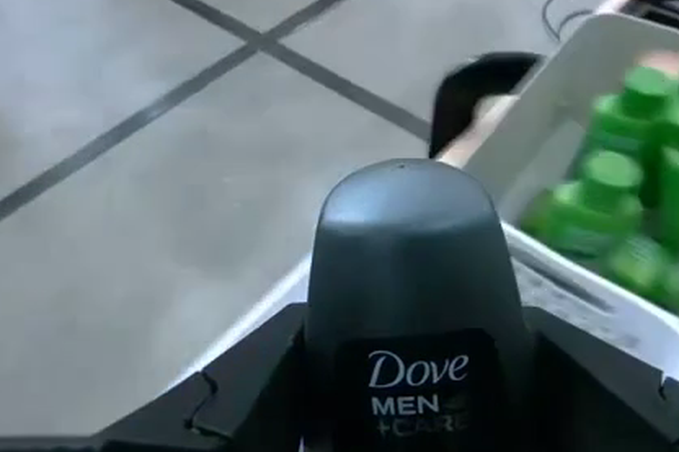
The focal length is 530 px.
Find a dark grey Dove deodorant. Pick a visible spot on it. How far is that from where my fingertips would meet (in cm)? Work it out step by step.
Where the fingertips would meet: pixel (416, 339), depth ≈ 11.0 cm
Dark grey Dove deodorant: pixel (420, 358), depth ≈ 7.9 cm
Forward = object depth - fingertip depth = 7.9 - 11.0 = -3.1 cm
Right of the fingertips ≈ -0.2 cm
Down from the fingertips ≈ -0.3 cm
Distance = sqrt(forward^2 + right^2 + down^2) = sqrt((-3.1)^2 + (-0.2)^2 + (-0.3)^2) = 3.1 cm
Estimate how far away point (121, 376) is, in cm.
120.6
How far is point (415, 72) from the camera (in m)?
1.813
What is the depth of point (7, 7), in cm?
218.8
